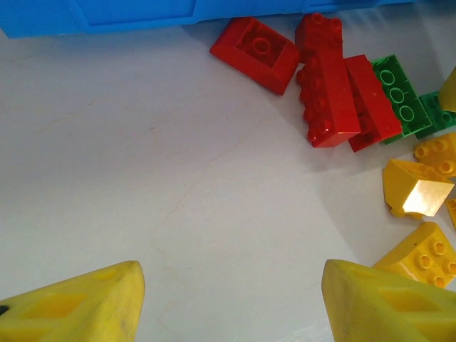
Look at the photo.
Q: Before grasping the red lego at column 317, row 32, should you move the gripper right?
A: yes
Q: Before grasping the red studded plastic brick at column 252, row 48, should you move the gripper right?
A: yes
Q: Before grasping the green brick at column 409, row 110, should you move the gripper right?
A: yes
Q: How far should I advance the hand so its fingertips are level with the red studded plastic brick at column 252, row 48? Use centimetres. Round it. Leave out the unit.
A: 14
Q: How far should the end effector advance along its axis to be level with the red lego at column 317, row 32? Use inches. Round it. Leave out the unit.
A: 7
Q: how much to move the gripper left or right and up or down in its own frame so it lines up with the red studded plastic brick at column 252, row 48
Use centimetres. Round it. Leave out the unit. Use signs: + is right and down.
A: [1, -6]
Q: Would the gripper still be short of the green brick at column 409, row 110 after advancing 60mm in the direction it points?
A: yes
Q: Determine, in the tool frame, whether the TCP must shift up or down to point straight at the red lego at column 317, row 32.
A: up
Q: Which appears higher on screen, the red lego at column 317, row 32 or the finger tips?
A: the red lego at column 317, row 32
